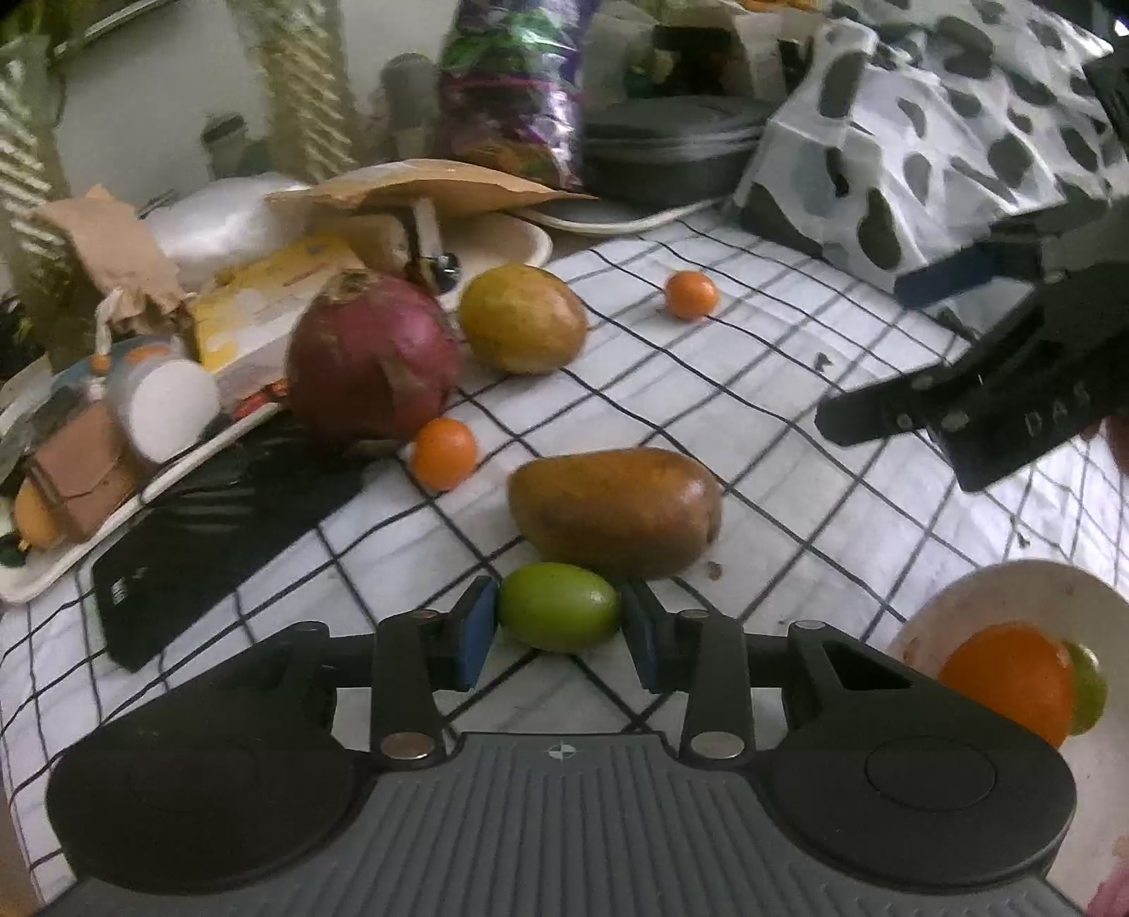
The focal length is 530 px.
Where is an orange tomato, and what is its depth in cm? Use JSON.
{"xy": [444, 453], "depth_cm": 20.4}
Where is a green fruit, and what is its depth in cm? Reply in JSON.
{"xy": [554, 606], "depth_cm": 14.1}
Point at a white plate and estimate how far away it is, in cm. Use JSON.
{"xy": [962, 609], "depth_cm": 12.6}
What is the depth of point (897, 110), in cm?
30.5
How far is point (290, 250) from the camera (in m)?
0.294
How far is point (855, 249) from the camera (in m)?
0.304
